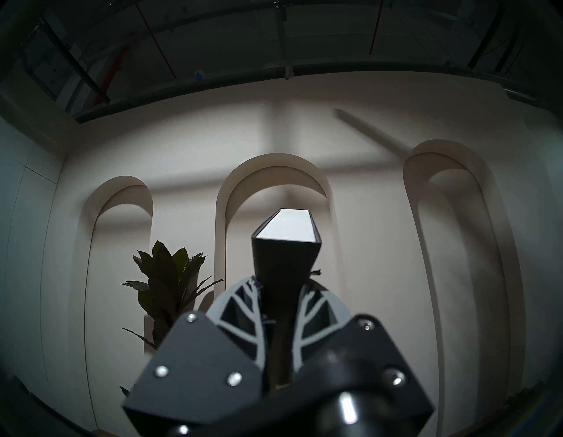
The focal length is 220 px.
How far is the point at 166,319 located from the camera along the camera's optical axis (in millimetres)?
1087

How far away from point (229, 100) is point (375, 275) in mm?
1775

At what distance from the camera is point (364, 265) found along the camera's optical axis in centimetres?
124.5

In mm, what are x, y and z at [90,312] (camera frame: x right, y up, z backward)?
(-1559, -771, -1494)

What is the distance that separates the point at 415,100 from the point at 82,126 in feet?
10.874

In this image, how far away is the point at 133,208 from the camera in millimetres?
1747

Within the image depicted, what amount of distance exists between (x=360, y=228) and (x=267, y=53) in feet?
10.895

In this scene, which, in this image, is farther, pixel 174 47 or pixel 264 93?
pixel 174 47

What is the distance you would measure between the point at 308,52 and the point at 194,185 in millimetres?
3173

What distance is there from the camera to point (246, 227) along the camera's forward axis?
160.0 cm

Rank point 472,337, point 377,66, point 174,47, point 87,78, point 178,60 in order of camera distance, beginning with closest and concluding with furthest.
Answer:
point 472,337 < point 87,78 < point 377,66 < point 174,47 < point 178,60

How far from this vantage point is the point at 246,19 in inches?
103.32

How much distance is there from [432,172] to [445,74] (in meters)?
1.073

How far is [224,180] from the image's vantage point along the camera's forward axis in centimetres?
151.9

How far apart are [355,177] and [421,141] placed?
2.009 ft

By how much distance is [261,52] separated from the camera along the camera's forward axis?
10.138ft

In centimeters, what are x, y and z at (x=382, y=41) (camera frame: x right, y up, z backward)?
(169.3, 289.2, -295.3)

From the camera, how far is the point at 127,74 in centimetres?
314.5

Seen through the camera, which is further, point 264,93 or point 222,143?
point 264,93

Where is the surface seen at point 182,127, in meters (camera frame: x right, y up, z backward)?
(-0.811, 0.778, -1.727)

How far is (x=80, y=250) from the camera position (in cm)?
155.5

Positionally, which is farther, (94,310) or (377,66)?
(377,66)

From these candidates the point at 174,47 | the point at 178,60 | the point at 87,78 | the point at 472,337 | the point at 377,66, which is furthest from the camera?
the point at 178,60
